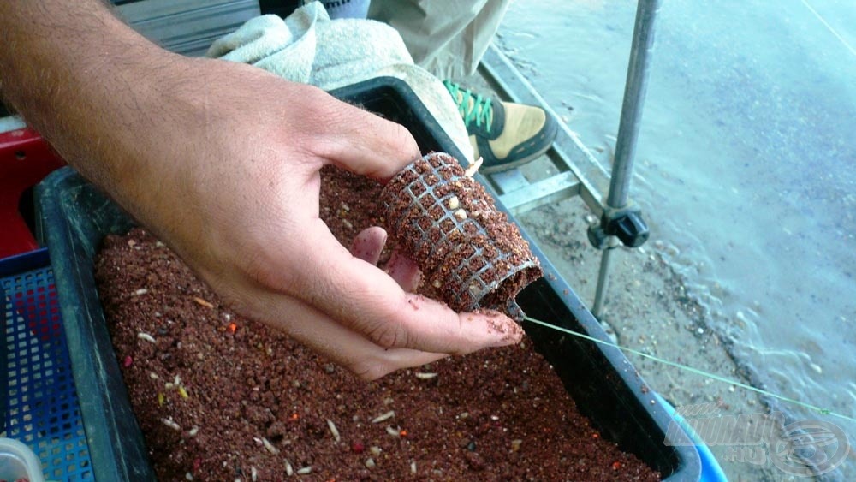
If I'm looking through this camera, how far away is the sneaker, in m? Approximately 1.73 m
What distance separates the black pole fitting at x=620, y=228 from the sneaker at x=503, y=129, in m? Approximately 0.34 m
What's the depth of the black pole fitting in this frame, in m? Approximately 1.47 m
How far does the camera sit from the spot at pixel x=108, y=317, in m? Approximately 1.18 m
How far are the spot at pixel x=719, y=330 and the spot at pixel x=108, y=317 from each other, in m? Approximately 0.97 m
the depth at the spot at pixel x=589, y=366, in m? Approximately 1.08 m
Distance of the spot at pixel x=719, y=330 from the lens, in m? Approximately 1.67 m
